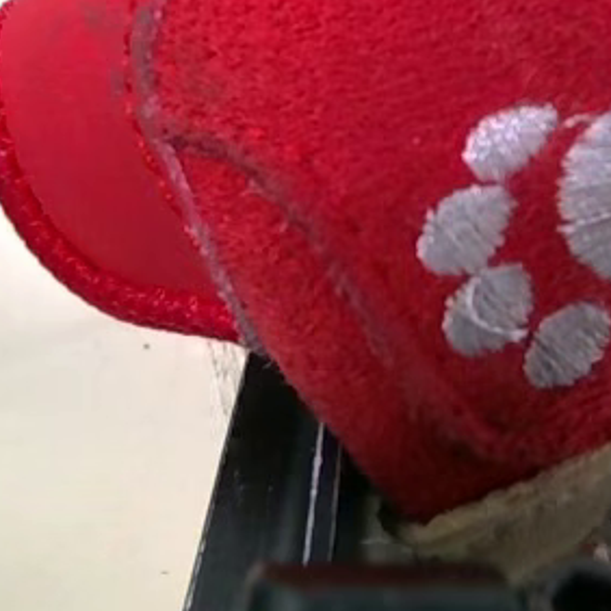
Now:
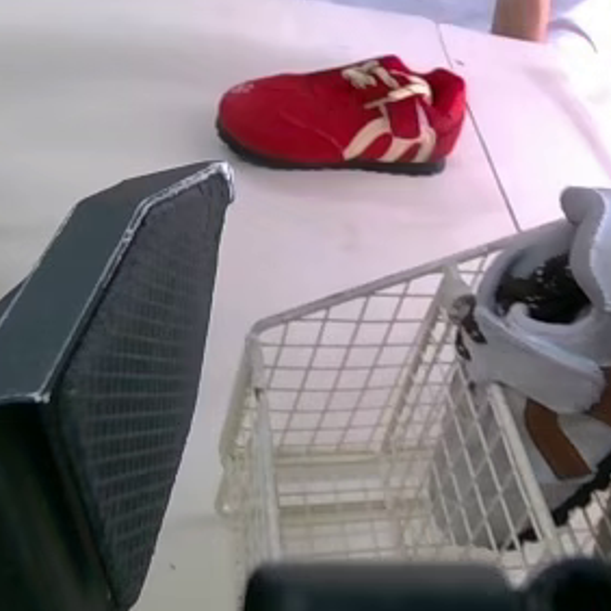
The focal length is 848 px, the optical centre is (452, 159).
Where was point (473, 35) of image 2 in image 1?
out of view
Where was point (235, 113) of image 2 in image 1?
out of view
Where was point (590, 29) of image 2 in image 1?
out of view
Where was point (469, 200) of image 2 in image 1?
out of view
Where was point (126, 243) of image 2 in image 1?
on the gripper
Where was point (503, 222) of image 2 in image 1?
out of view
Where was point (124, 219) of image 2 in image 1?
on the gripper
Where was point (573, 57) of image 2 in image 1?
out of view
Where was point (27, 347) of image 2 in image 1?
on the gripper
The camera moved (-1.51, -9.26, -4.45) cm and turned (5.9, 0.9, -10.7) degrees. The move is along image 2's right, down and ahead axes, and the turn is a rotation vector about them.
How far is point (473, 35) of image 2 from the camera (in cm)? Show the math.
In image 1: out of view, so can't triangulate
Depth: about 84.5 cm
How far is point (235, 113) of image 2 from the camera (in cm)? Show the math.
In image 1: out of view, so can't triangulate
Depth: about 53.3 cm
